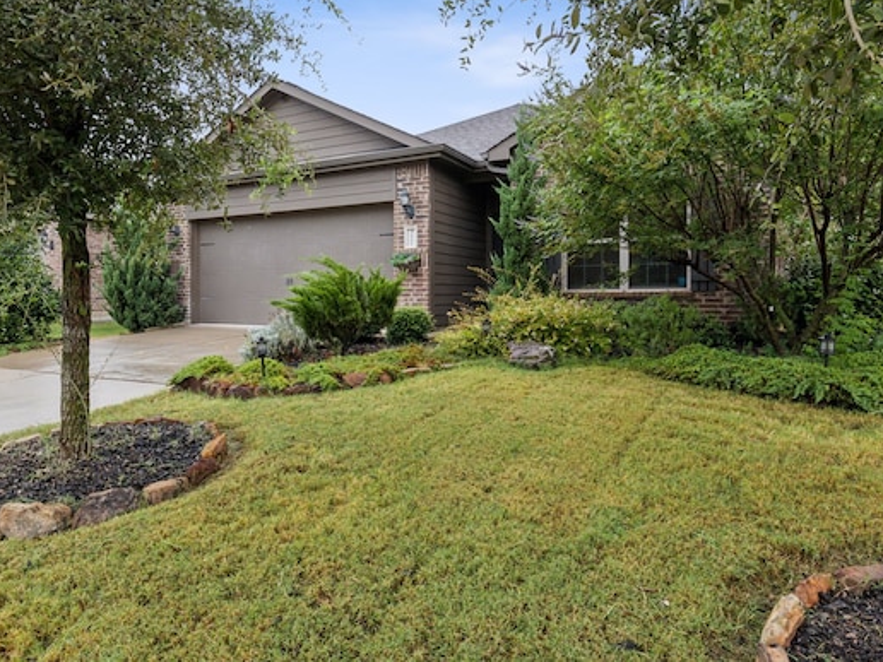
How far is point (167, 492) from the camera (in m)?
2.588
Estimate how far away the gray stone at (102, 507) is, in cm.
243.6
